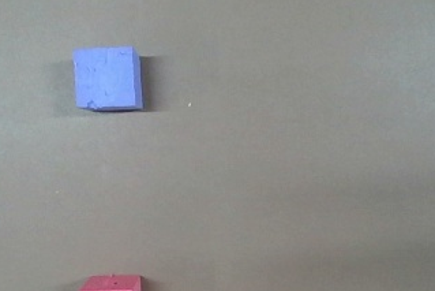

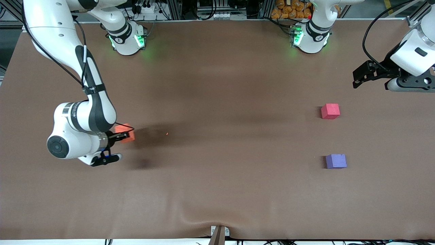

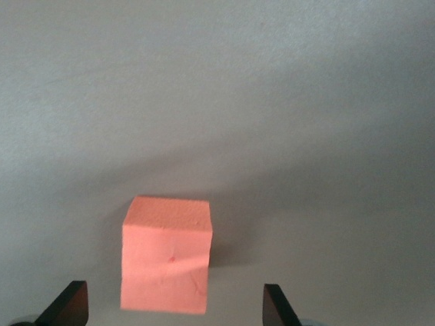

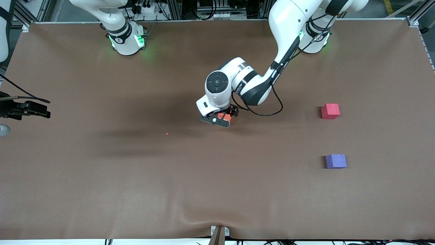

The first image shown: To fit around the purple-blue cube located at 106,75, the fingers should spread 2.6 inches.
